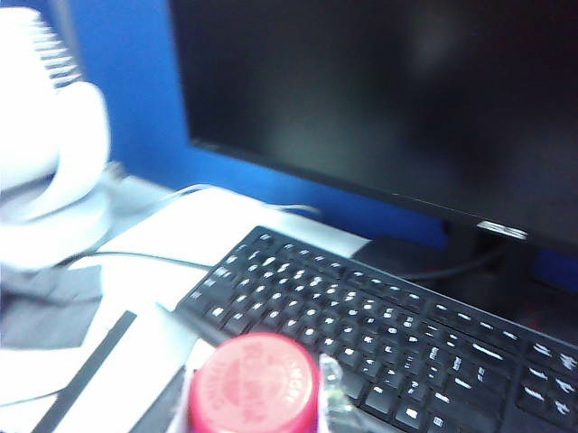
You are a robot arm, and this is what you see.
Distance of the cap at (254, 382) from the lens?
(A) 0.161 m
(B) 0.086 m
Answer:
(B)
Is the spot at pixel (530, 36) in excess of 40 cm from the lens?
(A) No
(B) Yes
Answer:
(A)
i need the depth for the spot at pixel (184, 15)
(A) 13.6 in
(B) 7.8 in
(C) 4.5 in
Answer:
(A)
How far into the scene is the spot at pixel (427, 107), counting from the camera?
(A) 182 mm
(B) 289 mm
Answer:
(B)
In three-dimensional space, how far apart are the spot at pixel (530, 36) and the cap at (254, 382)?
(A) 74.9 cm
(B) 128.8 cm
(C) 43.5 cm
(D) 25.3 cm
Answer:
(D)
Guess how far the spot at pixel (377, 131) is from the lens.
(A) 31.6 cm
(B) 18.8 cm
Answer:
(A)
